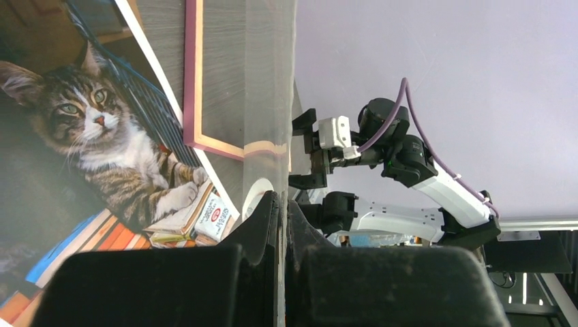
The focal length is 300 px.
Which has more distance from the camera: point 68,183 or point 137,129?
point 137,129
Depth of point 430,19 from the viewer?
74.8 cm
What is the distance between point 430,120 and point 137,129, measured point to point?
77.6 cm
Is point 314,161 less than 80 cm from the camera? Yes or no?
yes
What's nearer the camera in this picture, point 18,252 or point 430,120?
point 18,252
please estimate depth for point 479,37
73.4 cm
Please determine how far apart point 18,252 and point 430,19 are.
89.1 cm
